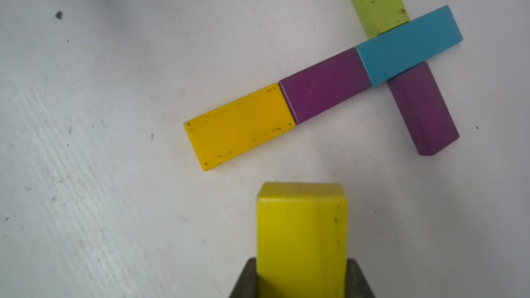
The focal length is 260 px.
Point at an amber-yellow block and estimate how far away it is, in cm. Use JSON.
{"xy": [238, 126], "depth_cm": 15.6}
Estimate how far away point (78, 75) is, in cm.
15.0
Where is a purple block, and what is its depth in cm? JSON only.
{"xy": [322, 84], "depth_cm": 17.4}
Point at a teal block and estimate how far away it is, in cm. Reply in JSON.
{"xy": [410, 45], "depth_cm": 19.5}
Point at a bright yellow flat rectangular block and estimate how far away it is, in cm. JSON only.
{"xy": [300, 228], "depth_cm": 8.1}
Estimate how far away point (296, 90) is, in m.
0.17
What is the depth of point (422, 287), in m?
0.19
